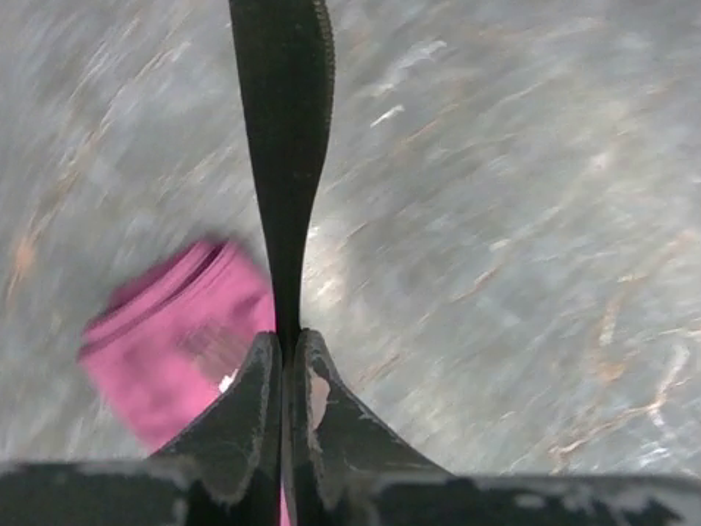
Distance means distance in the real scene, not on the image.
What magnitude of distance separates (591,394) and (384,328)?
0.325 ft

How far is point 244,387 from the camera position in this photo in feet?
0.346

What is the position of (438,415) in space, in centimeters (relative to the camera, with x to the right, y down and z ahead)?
(4.1, 7.3, 30.7)

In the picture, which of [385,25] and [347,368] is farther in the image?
[347,368]

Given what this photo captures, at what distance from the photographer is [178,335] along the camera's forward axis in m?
0.286

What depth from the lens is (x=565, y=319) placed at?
0.293 m

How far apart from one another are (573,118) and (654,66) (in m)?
0.036

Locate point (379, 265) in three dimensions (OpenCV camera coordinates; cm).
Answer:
(1.3, 0.1, 29.4)

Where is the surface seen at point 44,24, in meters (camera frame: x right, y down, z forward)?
(-0.141, -0.110, 0.280)

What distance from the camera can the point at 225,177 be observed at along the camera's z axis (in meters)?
0.290

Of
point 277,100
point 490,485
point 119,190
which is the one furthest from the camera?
point 119,190

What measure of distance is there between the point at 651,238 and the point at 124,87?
0.243 metres

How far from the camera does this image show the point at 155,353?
0.949 feet

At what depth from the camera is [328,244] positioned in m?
0.293

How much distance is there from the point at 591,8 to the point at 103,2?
0.209 m

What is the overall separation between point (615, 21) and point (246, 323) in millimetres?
200

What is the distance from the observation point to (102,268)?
0.996 ft

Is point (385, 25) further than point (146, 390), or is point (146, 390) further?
point (146, 390)

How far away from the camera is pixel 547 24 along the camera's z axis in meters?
0.267

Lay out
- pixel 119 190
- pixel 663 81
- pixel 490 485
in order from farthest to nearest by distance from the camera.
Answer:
1. pixel 119 190
2. pixel 663 81
3. pixel 490 485

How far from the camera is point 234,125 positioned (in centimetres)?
28.4

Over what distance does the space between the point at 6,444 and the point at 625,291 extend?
1.055ft

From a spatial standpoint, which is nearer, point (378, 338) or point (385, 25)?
point (385, 25)
